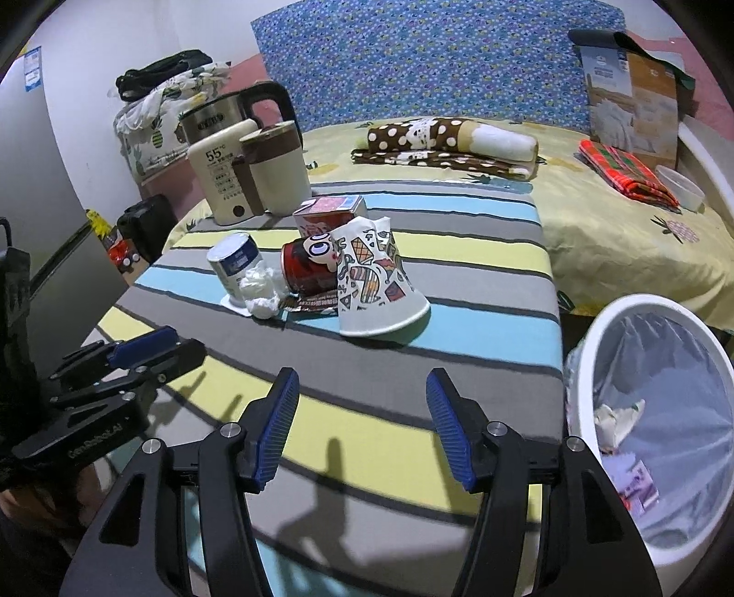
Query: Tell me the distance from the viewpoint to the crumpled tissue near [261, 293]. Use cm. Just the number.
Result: 22.8
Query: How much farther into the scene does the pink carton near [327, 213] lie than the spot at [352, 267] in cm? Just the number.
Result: 7.5
